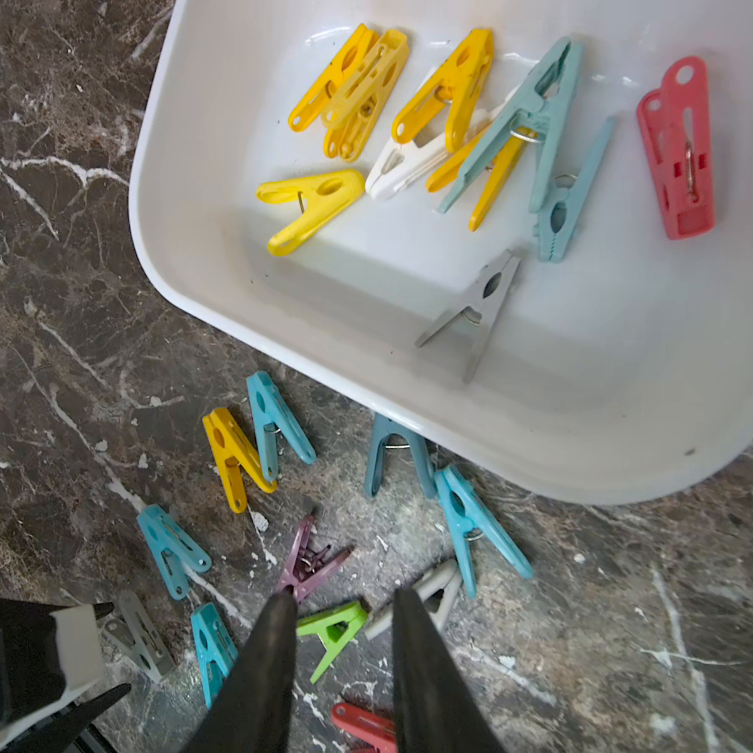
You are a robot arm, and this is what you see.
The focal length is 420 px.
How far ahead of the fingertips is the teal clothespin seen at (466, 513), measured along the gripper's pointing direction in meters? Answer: 0.084 meters
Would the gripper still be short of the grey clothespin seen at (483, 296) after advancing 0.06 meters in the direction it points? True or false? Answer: true
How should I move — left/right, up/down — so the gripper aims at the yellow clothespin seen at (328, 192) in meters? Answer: left by 0.008 meters, up by 0.069 meters
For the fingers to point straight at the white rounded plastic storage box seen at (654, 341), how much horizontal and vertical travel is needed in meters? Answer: right by 0.126 meters, up by 0.023 meters
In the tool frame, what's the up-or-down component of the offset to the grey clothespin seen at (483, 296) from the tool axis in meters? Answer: up by 0.031 meters
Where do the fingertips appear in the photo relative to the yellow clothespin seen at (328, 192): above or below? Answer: below
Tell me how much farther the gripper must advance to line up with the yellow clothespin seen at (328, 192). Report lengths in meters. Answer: 0.167 meters
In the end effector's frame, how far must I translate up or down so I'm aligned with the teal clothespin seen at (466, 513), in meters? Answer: down by 0.052 meters
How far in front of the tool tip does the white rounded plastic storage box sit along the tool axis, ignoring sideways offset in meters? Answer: 0.097 meters
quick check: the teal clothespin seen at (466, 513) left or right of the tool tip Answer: right
